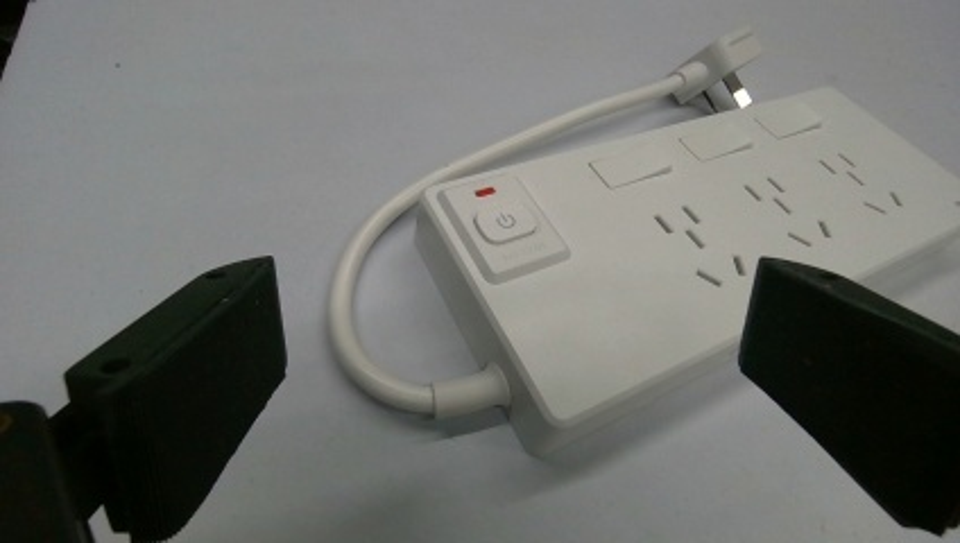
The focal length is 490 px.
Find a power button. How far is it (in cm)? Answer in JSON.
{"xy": [506, 220], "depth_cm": 15.4}
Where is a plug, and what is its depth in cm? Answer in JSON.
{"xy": [734, 50], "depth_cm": 22.5}
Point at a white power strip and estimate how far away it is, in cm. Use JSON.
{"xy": [592, 245], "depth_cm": 15.6}
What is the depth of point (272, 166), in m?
0.191
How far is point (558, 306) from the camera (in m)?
0.141
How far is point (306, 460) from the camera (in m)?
0.132
